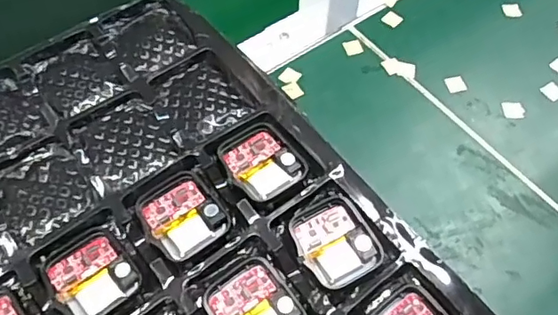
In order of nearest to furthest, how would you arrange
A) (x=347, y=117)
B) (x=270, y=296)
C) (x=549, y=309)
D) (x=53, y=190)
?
(x=270, y=296), (x=53, y=190), (x=549, y=309), (x=347, y=117)

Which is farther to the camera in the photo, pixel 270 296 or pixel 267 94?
pixel 267 94

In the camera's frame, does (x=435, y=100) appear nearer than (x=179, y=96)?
No

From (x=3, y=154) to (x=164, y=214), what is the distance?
9.8cm

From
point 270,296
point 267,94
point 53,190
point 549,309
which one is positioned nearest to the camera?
point 270,296

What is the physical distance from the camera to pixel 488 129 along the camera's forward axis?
17.52 inches

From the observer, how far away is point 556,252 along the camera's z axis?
0.391m

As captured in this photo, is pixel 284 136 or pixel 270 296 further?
pixel 284 136

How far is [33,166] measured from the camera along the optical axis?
11.29 inches

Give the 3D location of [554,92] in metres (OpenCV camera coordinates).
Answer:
(0.241, -0.056, 0.466)

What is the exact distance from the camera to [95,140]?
29.5cm

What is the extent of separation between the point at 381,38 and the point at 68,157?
31.2 centimetres

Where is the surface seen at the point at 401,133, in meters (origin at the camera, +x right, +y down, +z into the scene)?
(0.101, -0.019, 0.439)

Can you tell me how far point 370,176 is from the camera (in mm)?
420

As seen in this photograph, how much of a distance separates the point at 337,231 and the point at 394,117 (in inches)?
7.99

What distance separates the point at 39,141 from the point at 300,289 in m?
0.164

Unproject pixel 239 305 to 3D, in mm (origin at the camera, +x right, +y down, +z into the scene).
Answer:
(-18, 68, 247)

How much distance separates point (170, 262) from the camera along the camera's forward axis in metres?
0.254

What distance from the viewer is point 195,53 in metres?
0.325

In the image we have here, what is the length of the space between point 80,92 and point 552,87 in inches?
15.38

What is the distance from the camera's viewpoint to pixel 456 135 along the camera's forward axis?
0.440 metres

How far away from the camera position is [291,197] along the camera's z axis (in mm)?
275

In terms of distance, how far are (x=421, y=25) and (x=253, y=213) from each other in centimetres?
32.2
